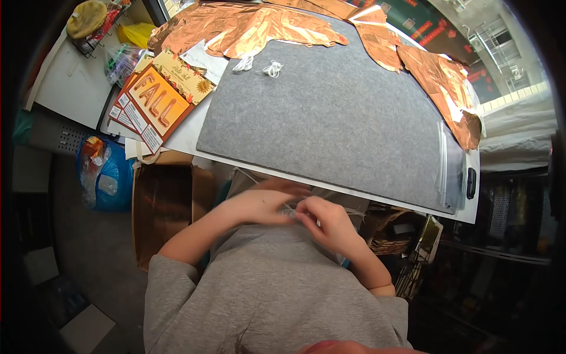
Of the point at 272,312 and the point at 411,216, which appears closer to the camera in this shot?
the point at 272,312

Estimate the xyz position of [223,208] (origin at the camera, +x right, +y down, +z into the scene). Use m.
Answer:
(-0.125, 0.065, 0.332)

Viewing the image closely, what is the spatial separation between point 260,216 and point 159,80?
0.35 metres

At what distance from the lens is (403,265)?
2.067ft

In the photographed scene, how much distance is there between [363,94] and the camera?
0.32 meters

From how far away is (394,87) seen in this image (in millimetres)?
339

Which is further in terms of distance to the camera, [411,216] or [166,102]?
[411,216]

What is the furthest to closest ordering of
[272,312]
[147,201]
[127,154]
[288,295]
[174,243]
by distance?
[147,201] → [127,154] → [174,243] → [288,295] → [272,312]

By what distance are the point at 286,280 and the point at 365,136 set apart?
0.941ft

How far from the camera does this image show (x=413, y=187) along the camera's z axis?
0.33 m

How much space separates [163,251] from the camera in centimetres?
29.2

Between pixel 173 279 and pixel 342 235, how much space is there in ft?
0.99

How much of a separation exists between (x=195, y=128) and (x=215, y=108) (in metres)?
0.05

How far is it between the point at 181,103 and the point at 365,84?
1.193 feet

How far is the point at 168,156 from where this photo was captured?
0.57 metres

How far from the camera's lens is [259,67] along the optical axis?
0.29 metres

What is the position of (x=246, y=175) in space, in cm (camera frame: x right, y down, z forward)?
(-11.3, 0.2, 48.2)

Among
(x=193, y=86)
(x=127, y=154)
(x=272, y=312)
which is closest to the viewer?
(x=272, y=312)

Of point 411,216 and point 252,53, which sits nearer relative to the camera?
point 252,53

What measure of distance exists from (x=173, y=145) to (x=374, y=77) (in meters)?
0.44

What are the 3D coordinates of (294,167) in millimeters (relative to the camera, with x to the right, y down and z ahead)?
(10, -12, 289)

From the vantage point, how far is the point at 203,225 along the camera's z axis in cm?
31.4

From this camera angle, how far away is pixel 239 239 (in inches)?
15.21
